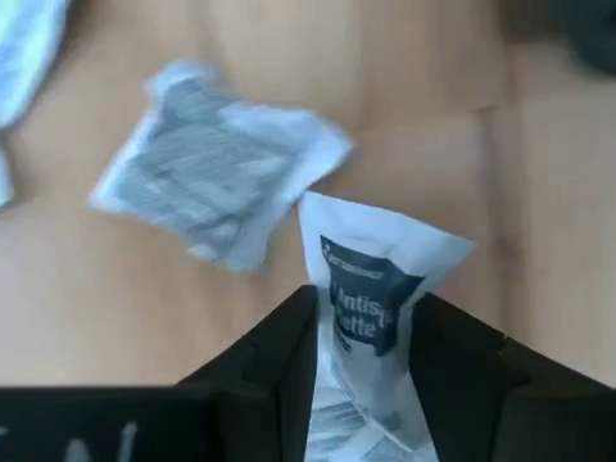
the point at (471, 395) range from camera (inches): 2.6
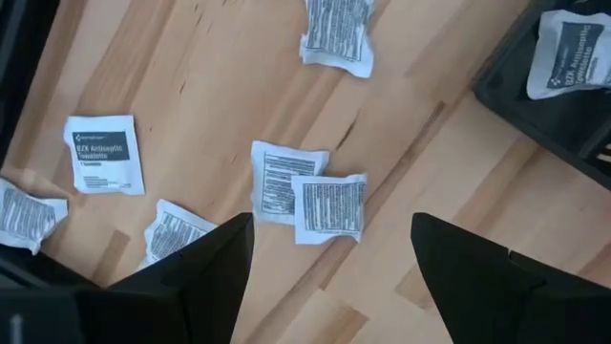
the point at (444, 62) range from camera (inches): 7.3
